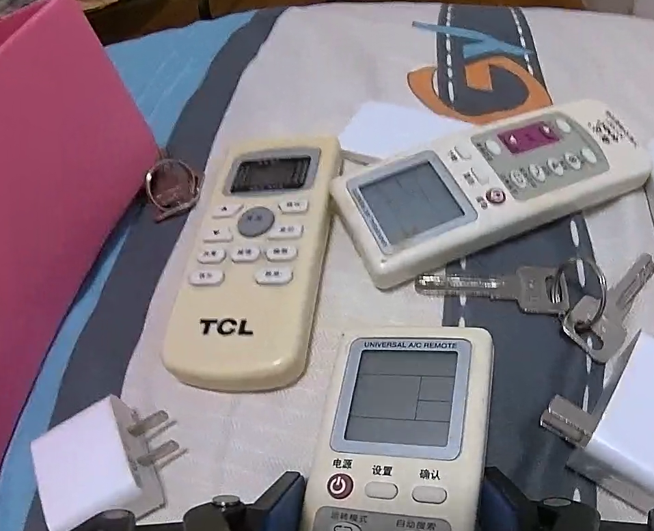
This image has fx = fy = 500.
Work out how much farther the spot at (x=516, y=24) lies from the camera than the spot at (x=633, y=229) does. 14.6 centimeters
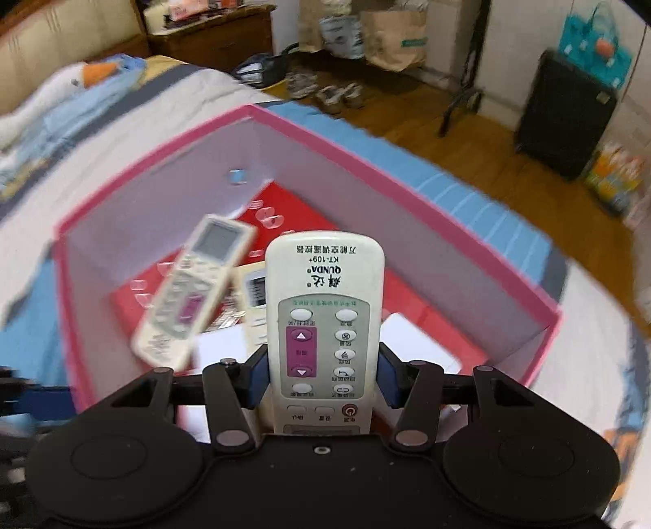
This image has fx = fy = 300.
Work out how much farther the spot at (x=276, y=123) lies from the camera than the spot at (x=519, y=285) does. 9.4 centimeters
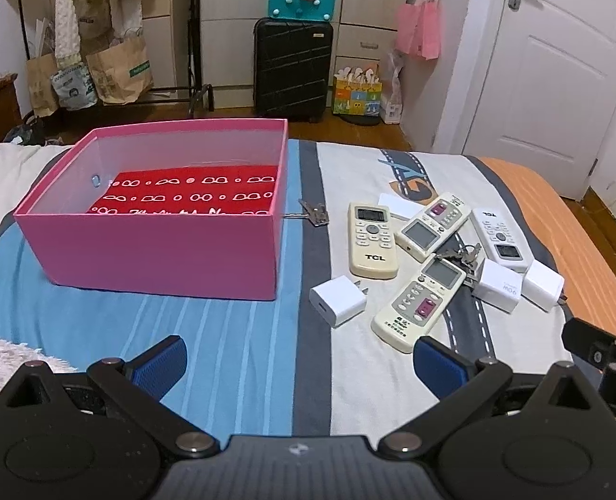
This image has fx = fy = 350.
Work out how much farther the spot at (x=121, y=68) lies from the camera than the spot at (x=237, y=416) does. 101.9 centimeters
